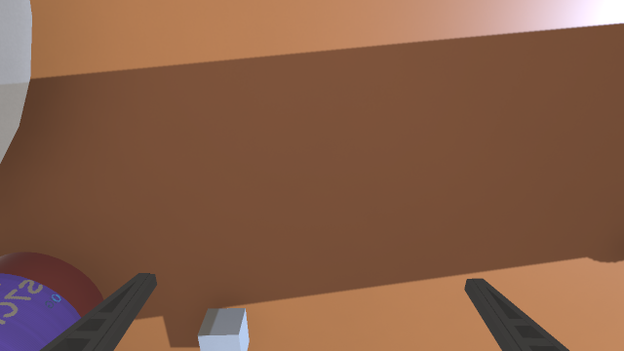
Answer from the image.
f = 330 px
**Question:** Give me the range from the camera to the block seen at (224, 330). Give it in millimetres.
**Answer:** 151 mm

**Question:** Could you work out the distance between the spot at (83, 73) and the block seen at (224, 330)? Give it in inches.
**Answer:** 4.8 in

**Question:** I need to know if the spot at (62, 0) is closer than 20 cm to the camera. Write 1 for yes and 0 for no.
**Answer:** 1

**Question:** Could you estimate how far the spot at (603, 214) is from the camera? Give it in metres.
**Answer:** 0.142 m

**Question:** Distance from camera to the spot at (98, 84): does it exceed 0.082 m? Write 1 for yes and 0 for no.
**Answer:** 1

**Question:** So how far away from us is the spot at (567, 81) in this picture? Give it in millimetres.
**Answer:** 121 mm

